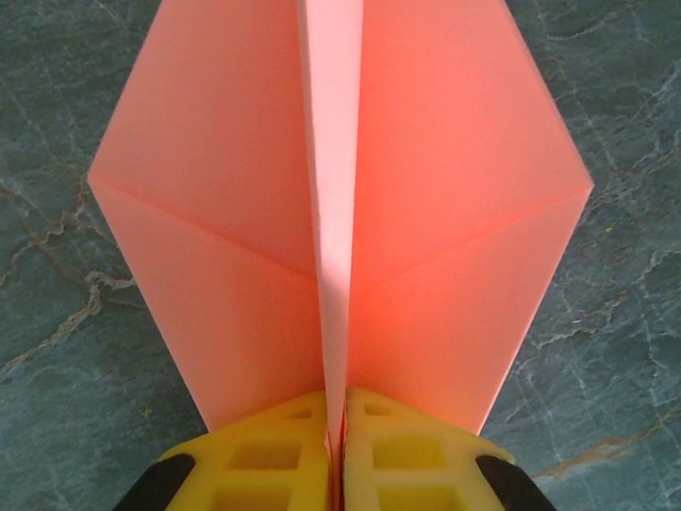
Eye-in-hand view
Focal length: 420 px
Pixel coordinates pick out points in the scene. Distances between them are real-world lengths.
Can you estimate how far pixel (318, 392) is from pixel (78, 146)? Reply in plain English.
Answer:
In the real scene, pixel (78, 146) and pixel (318, 392) are separated by 75 millimetres, point to point.
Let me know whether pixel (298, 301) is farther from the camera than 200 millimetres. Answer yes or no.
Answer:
No
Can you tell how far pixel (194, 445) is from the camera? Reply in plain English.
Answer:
The camera sees pixel (194, 445) at a depth of 69 millimetres.
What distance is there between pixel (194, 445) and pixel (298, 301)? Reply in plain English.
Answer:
The distance from pixel (194, 445) to pixel (298, 301) is 31 millimetres.
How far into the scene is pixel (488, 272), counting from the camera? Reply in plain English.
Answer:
Pixel (488, 272) has a depth from the camera of 89 millimetres.
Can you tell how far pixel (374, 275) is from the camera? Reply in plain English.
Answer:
From the viewpoint of this photo, pixel (374, 275) is 85 millimetres away.
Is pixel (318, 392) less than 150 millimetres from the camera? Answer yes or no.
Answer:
Yes
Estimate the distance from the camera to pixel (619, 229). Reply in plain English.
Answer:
The depth of pixel (619, 229) is 105 millimetres.
